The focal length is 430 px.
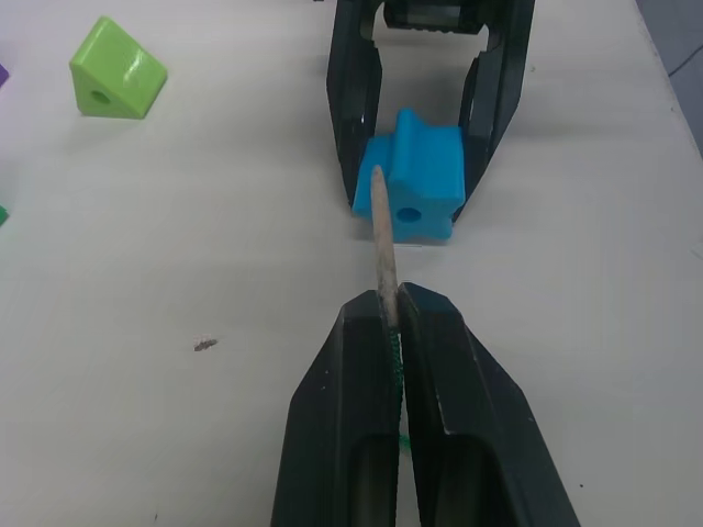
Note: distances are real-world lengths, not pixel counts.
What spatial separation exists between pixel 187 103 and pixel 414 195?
12.6 cm

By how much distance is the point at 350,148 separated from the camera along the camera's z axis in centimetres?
13.7

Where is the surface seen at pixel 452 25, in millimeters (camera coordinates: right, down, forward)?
(36, -84, 152)

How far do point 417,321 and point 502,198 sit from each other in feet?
0.291

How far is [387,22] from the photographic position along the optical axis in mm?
159

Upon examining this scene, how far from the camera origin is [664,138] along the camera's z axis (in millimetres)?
155

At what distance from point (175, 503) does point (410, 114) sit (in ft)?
0.414

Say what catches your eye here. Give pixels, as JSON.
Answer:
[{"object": "lace", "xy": [382, 235]}]

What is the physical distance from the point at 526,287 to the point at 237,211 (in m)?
0.100

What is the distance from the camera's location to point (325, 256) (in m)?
0.142

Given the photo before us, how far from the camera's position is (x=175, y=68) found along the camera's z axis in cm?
20.7

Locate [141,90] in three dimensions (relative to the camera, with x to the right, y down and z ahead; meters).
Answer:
(-0.091, -0.075, 0.187)

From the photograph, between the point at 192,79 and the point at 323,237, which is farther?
the point at 192,79

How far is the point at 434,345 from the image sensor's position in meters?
0.071

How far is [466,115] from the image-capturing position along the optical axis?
133 millimetres

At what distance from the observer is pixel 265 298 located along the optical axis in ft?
0.446

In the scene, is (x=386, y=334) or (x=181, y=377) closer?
(x=386, y=334)

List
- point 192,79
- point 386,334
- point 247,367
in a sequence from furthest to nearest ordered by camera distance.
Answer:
point 192,79 → point 247,367 → point 386,334
